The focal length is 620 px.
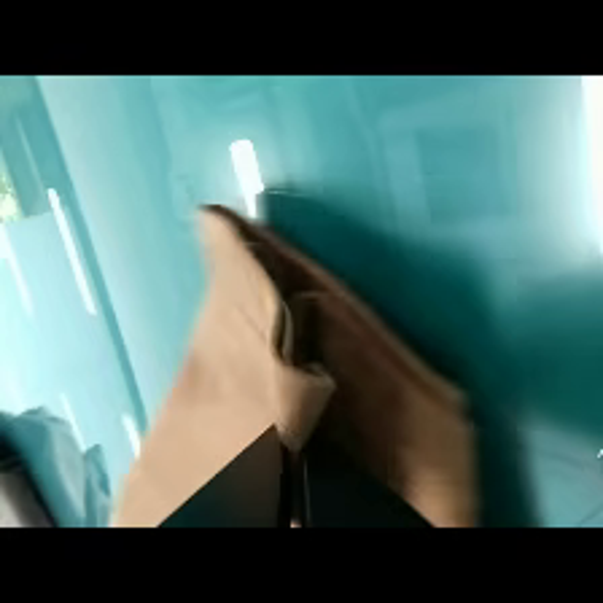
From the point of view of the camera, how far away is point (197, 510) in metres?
0.133

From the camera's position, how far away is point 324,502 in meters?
0.138

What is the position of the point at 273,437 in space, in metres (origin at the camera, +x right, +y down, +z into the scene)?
(0.003, 0.030, 0.180)

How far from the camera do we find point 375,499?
136 mm

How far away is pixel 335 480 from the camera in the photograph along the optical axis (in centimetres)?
14.7

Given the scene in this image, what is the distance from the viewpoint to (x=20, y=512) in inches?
25.01

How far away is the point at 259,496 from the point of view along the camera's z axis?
14.1cm

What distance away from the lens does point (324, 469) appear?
0.506ft

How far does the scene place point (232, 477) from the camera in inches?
5.91

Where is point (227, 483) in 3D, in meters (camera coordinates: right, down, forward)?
(-0.008, 0.035, 0.147)

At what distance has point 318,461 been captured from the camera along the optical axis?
0.524 ft
